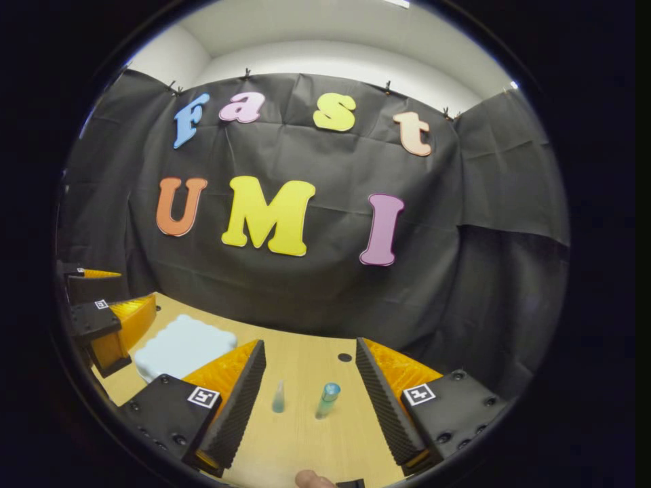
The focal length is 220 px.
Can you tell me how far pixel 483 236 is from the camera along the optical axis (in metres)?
0.830

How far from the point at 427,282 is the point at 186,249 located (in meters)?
1.158

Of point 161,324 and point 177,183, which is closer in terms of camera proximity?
point 161,324

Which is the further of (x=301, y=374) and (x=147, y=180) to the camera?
(x=147, y=180)

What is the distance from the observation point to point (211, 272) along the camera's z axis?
2.781ft

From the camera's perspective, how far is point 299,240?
85.6 centimetres

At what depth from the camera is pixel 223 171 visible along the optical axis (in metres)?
0.841

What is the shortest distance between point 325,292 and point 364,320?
0.243m

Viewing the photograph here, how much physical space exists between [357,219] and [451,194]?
0.575 metres

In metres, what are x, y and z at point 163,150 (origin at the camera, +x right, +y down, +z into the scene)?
(-0.890, -0.606, 0.805)

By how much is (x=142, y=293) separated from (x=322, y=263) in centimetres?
101.1

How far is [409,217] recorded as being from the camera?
2.938 feet

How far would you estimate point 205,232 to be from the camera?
2.764 feet

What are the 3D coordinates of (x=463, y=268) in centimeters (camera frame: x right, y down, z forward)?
(71.2, 13.4, 91.4)

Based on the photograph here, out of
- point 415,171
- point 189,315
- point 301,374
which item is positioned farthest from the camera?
point 415,171

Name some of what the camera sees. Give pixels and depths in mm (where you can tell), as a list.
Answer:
- translucent greenish tube (327, 400): 345 mm
- small clear bottle (279, 398)

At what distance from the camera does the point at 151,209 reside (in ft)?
2.667

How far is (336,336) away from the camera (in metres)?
0.895
